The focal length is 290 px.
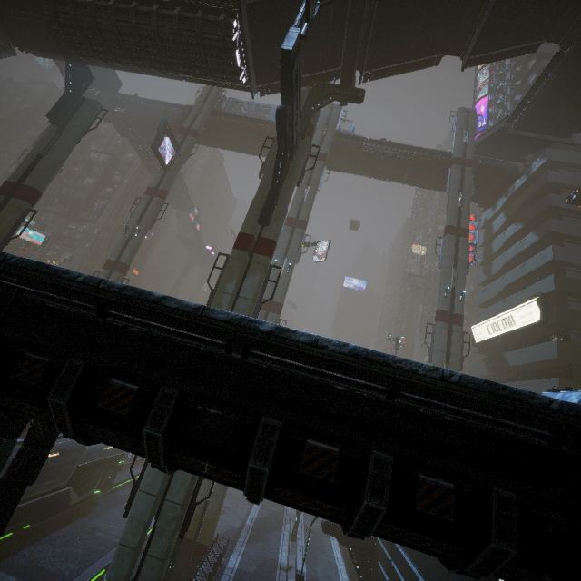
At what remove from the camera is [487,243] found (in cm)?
3903

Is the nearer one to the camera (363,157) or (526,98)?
(526,98)

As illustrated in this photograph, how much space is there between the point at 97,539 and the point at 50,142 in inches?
1097

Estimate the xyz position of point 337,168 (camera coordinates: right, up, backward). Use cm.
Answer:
(624, 1629, -3875)

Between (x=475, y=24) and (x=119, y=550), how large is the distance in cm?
3330

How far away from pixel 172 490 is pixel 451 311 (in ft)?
78.2

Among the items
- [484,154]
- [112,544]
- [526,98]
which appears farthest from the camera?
[484,154]

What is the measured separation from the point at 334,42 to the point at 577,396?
2148 cm

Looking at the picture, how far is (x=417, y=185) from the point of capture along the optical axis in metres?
37.9

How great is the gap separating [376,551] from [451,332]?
1655 cm

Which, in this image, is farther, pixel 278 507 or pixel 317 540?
pixel 278 507

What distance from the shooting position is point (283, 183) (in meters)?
17.4

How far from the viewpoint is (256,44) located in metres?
16.9

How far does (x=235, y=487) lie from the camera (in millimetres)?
3961

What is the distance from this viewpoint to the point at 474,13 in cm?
1798

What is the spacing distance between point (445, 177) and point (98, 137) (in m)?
68.3

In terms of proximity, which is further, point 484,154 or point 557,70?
point 484,154

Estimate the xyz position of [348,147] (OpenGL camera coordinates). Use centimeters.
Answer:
(701, 1740, -3534)

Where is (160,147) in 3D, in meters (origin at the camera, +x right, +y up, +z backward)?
(-12.95, 14.21, -28.88)

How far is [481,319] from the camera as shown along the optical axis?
3394 cm

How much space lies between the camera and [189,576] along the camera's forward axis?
18.2m

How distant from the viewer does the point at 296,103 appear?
15.8 m

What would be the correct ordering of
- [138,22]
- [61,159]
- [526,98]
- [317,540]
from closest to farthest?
[138,22], [61,159], [526,98], [317,540]
